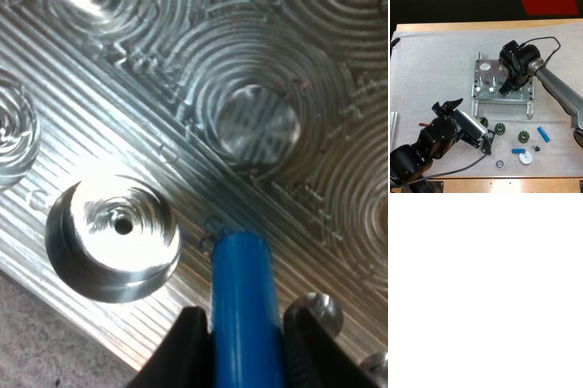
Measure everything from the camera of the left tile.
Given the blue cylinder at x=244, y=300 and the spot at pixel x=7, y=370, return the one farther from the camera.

the spot at pixel x=7, y=370

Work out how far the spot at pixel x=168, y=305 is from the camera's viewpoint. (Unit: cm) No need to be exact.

16 centimeters

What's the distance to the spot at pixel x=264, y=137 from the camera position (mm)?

144 millimeters

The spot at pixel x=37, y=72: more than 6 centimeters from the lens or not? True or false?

true

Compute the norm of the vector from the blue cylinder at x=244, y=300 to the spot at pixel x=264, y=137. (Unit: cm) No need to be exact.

5 centimeters

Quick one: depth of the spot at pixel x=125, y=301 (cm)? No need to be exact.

16 centimeters

